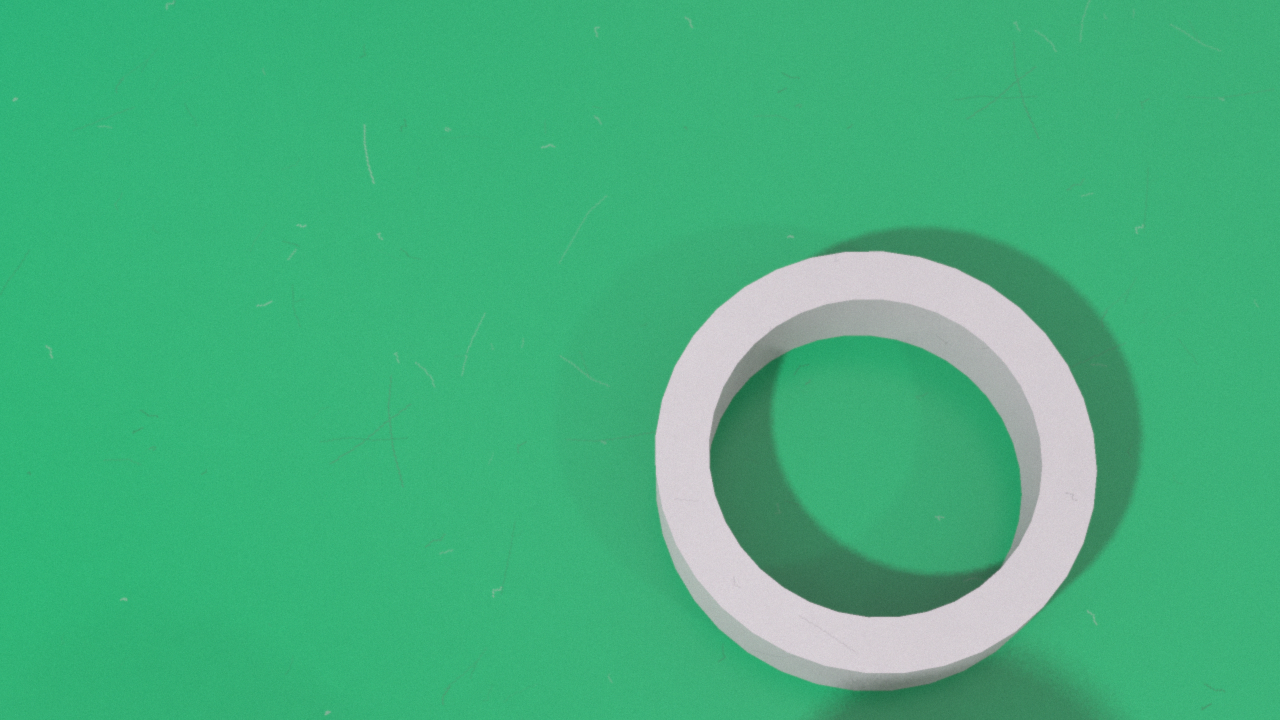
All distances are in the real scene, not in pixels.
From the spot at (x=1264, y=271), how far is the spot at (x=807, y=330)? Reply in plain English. The distance separating the spot at (x=1264, y=271) and the spot at (x=807, y=330) is roughly 11.8 centimeters.
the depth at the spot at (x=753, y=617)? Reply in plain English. The estimated depth of the spot at (x=753, y=617) from the camera is 37.9 centimeters.
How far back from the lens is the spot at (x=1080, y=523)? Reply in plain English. The spot at (x=1080, y=523) lies at roughly 38.5 centimeters from the camera.
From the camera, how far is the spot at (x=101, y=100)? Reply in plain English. The z-distance from the camera to the spot at (x=101, y=100) is 45.3 centimeters.
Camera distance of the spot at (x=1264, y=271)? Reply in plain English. From the viewpoint of this photo, the spot at (x=1264, y=271) is 43.1 centimeters away.
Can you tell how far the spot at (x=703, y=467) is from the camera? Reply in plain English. The spot at (x=703, y=467) lies at roughly 39.1 centimeters from the camera.
